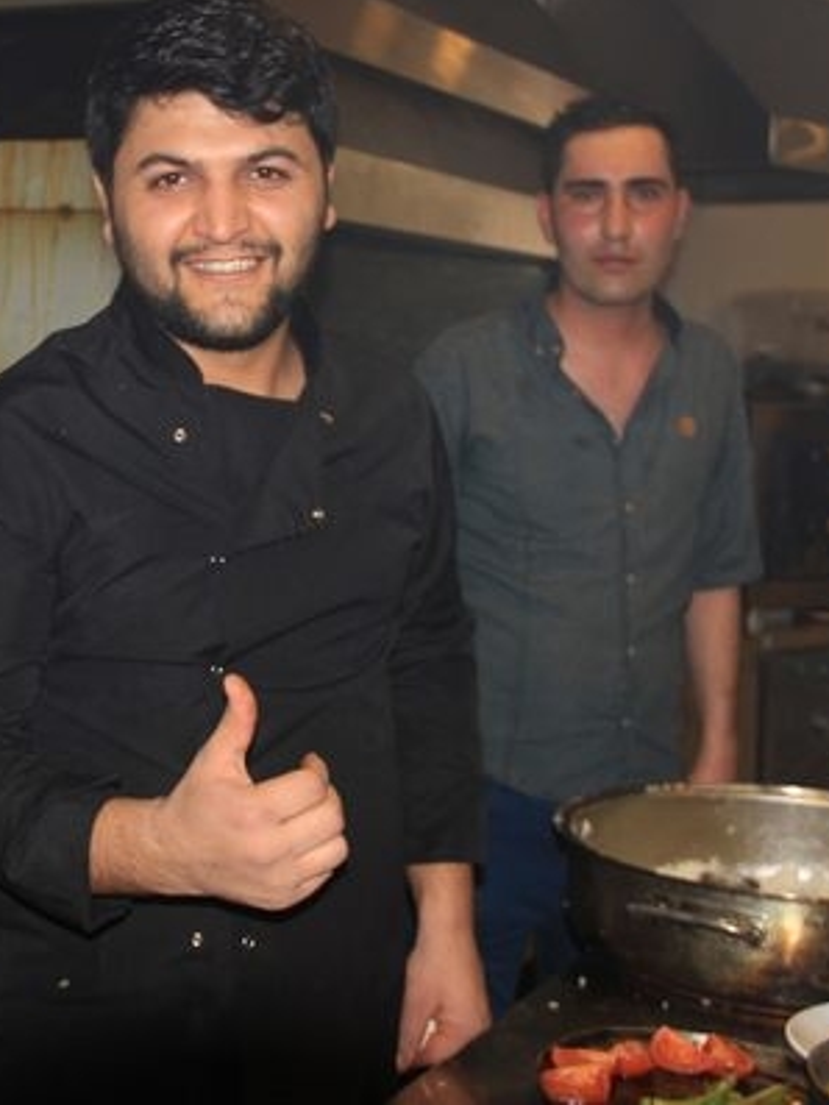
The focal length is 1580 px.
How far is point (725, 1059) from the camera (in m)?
1.25
